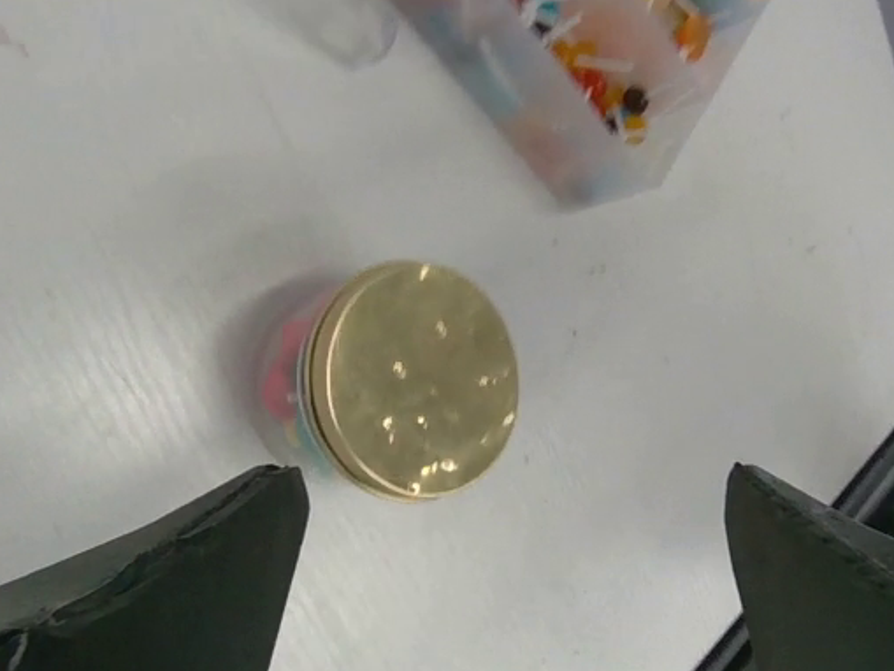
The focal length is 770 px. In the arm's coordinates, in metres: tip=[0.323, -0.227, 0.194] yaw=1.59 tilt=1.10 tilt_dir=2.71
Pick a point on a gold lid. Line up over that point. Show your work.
Gold lid: at (411, 382)
Spot straight below the gripper: (206, 456)
Offset right in the image ≈ 0.046 m
Offset up in the image ≈ 0.026 m
Image right, in the arm's axes = (cos(yaw), sin(yaw)) = (cos(1.59), sin(1.59)) = (-0.019, 1.000)
Image up, in the arm's axes = (-sin(yaw), cos(yaw)) = (-1.000, -0.019)
Move = offset right × image right + offset up × image up = 0.046 × (-0.019, 1.000) + 0.026 × (-1.000, -0.019) = (-0.027, 0.046) m
New position = tip + move = (0.323, -0.227) + (-0.027, 0.046) = (0.296, -0.181) m
Distance to move = √((-0.027)² + 0.046²) = 0.053 m
Lined up to begin with (within 0.02 m)? 0.053 ≥ 0.02, so no
